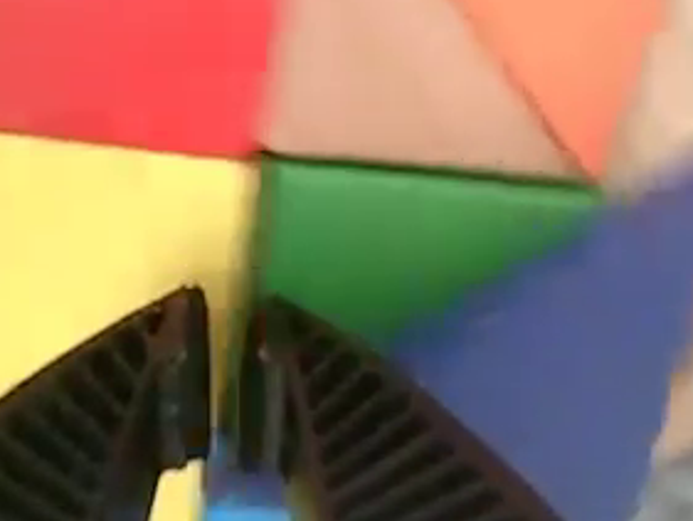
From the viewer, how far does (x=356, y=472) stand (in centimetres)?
10.3

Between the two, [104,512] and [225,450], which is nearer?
[104,512]

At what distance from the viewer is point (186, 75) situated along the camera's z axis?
12.2 centimetres

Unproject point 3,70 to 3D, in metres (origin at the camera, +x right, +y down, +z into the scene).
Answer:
(-0.038, -0.021, 0.120)

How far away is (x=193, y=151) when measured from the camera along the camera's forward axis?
127 millimetres

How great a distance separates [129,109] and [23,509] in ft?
0.158

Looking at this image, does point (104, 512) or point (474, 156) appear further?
point (474, 156)

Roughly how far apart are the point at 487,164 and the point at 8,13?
5.7 cm

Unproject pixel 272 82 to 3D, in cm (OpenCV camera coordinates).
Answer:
(-0.8, -2.0, 12.4)

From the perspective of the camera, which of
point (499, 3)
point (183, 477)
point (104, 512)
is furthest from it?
point (183, 477)

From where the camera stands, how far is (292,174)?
4.96 inches

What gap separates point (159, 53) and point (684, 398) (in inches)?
3.08

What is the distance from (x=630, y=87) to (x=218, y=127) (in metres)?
0.047

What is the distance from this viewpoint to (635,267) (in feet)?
0.441

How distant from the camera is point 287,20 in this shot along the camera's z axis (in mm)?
121

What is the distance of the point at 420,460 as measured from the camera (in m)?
0.104

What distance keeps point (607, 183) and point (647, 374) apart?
0.074ft

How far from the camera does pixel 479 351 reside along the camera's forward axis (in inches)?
5.38

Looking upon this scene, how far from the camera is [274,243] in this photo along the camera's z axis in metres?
0.130

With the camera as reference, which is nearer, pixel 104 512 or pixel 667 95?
pixel 104 512

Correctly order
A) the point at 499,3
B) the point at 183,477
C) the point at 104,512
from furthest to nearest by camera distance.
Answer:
1. the point at 183,477
2. the point at 499,3
3. the point at 104,512

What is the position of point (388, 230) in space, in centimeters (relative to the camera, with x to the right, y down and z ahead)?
(0.5, -0.3, 13.2)

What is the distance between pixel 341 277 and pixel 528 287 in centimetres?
2.2
